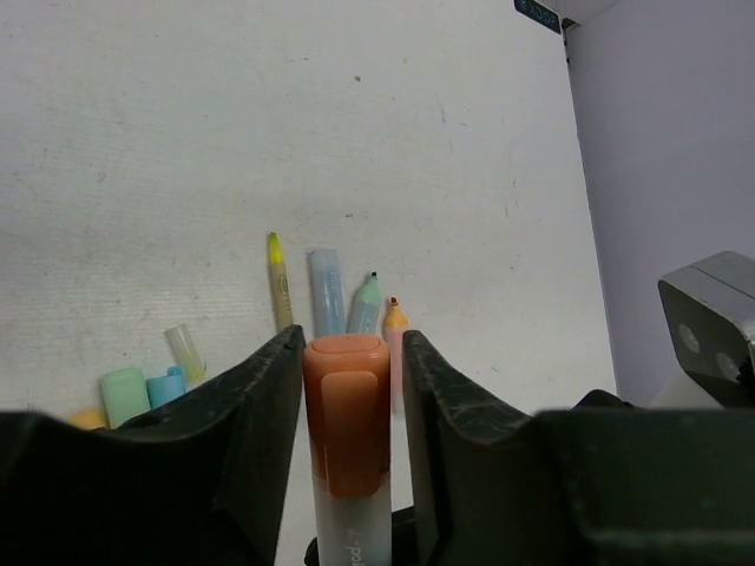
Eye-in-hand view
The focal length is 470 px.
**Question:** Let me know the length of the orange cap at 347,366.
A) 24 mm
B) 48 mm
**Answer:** B) 48 mm

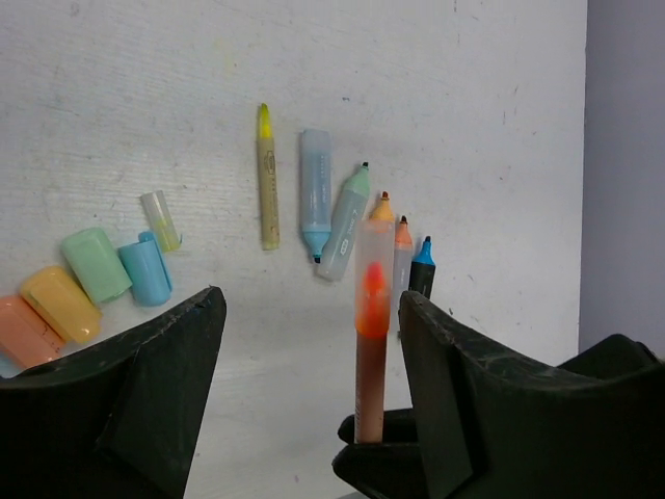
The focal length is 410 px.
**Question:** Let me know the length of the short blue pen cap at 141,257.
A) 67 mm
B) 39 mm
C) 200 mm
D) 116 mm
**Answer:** B) 39 mm

